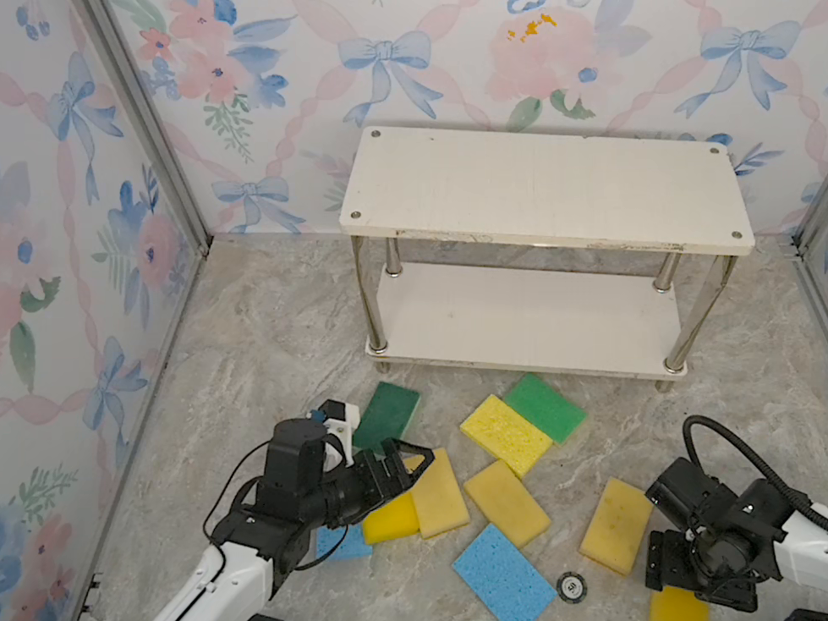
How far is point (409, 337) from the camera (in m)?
1.000
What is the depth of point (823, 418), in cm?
99.2
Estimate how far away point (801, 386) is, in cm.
103.1
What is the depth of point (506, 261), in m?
1.195
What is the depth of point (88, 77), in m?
0.914
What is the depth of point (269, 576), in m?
0.593
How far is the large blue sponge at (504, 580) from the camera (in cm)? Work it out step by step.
Edge pixels: (468, 544), (540, 616)
Actual size: about 12.4 cm
Size in pixels = sqrt((540 - 468)^2 + (616 - 544)^2) = 102 px
Focal length: about 630 px
Depth = focal length * actual size / size in pixels = 630 * 12.4 / 102 = 76.6 cm
